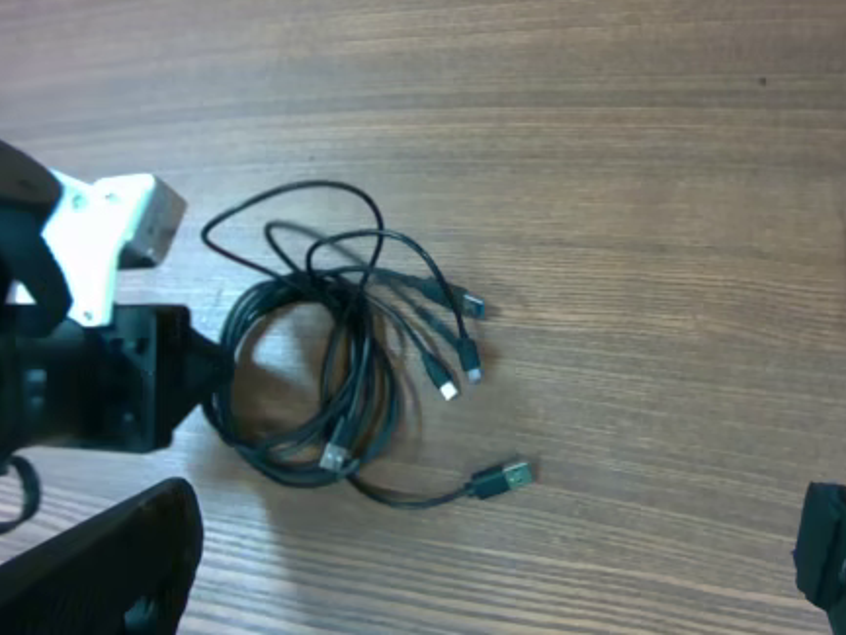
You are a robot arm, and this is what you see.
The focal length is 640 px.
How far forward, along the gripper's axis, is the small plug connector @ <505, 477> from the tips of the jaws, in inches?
7.3in
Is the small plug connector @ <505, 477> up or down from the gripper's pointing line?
down
